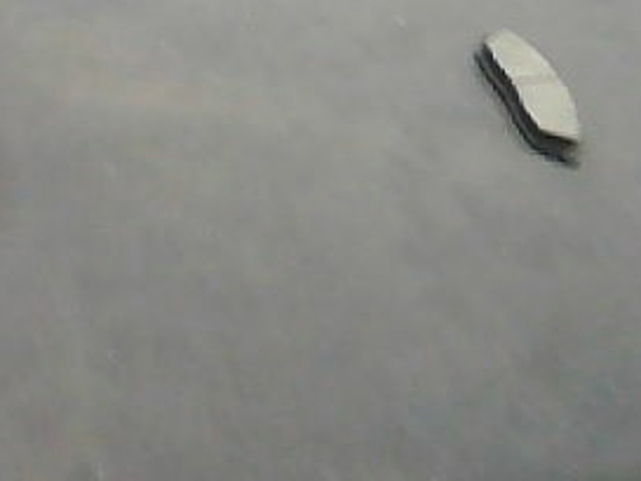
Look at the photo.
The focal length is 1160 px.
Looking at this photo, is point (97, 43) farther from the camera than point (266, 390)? Yes
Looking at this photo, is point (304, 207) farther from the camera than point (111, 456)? Yes
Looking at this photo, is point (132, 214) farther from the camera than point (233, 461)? Yes
